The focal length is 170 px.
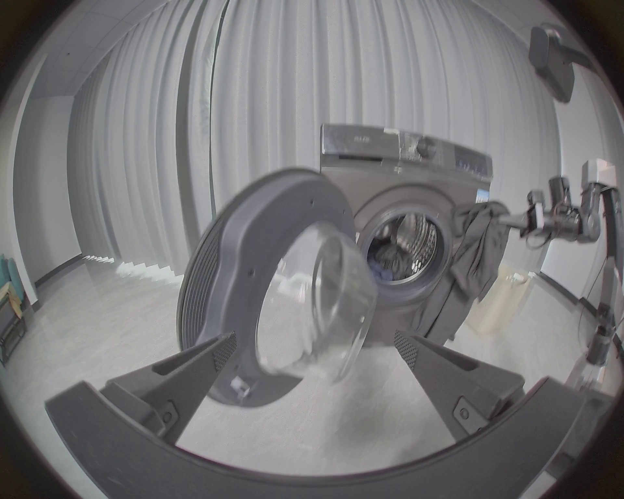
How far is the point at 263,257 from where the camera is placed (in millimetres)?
175

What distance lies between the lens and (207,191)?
3.175ft

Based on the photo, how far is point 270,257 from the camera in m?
0.18

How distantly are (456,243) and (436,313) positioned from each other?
30.1 cm

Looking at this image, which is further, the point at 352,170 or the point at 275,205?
the point at 352,170

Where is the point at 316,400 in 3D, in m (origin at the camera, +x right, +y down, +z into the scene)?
(0.016, 0.538, 0.472)

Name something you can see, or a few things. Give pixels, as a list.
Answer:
- held garment (477, 254)

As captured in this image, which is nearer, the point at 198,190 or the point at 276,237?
the point at 276,237

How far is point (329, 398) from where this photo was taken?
47.5 centimetres

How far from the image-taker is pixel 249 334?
176 millimetres

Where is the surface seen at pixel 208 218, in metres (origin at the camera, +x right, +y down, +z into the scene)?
(-0.710, -0.206, 1.042)

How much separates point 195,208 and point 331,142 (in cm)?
105.0

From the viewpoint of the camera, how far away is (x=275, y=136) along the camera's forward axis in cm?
86.3

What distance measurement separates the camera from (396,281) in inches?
24.69

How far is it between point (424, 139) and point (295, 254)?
470 mm

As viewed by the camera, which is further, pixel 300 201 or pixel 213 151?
pixel 213 151

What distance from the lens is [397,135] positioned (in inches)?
14.81

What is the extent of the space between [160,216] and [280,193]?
125.0 cm
